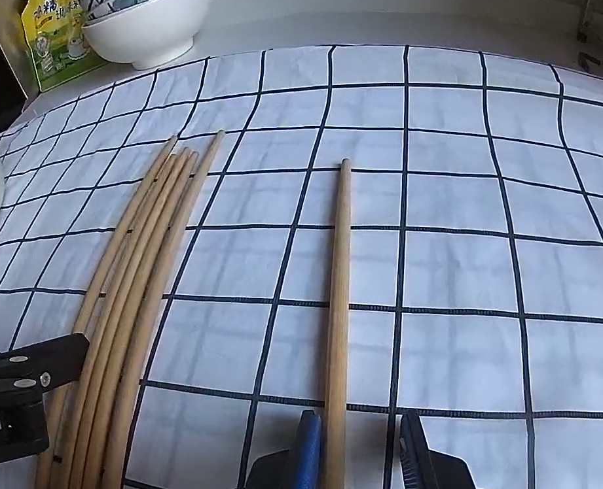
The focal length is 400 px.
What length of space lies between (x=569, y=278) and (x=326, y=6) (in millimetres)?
380

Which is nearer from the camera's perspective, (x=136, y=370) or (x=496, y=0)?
(x=136, y=370)

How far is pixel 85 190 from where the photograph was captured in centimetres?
23.7

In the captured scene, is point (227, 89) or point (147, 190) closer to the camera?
point (147, 190)

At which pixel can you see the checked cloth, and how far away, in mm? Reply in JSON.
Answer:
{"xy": [488, 279], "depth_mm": 145}

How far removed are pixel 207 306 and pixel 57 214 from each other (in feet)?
0.48

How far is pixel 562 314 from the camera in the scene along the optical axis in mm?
129

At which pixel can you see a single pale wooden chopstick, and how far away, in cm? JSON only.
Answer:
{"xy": [335, 345], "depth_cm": 13.7}

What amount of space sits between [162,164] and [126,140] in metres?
0.06

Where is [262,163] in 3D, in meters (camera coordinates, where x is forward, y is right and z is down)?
(0.214, -0.021, -0.044)

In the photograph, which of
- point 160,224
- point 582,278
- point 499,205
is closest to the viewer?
point 582,278

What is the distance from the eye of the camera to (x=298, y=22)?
38.0 centimetres

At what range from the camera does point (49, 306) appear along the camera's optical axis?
0.582ft

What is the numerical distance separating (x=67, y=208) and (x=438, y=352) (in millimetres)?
232

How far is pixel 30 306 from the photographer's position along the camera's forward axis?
0.18 m

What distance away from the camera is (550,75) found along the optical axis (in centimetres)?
19.9

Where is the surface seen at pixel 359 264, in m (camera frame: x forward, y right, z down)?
(0.160, 0.023, 0.008)

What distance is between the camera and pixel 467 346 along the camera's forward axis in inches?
5.07

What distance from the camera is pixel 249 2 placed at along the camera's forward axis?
0.40m
